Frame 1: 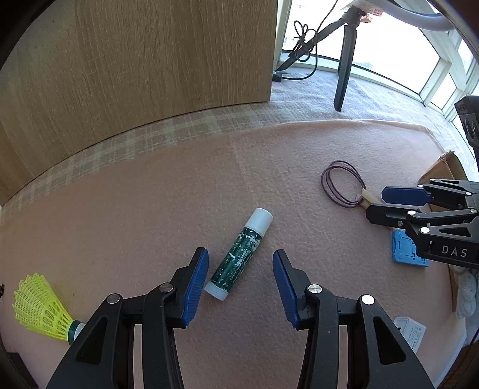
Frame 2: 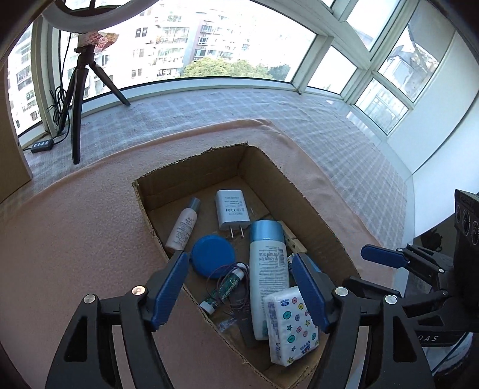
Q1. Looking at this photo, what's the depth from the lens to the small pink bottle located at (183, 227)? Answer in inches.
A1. 7.6 inches

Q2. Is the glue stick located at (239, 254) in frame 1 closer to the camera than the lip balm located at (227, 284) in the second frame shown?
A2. yes

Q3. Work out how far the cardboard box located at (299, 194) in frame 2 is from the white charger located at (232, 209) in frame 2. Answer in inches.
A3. 3.4 inches

